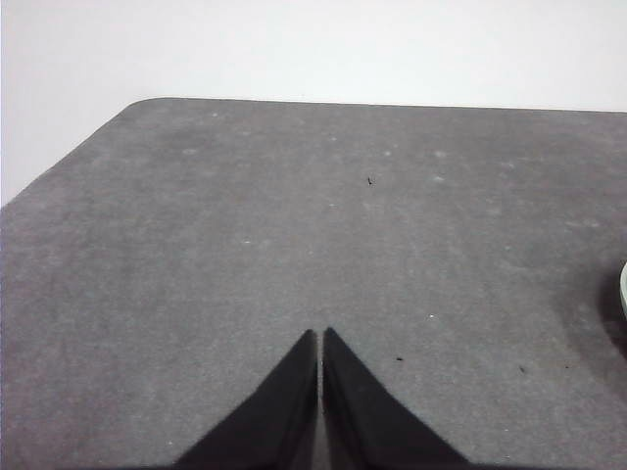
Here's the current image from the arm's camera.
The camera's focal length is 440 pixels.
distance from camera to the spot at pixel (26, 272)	329 mm
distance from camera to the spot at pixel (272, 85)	677 mm
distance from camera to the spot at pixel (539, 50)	651 mm
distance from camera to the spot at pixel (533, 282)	339 mm
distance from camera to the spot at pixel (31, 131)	711 mm
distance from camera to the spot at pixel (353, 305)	311 mm
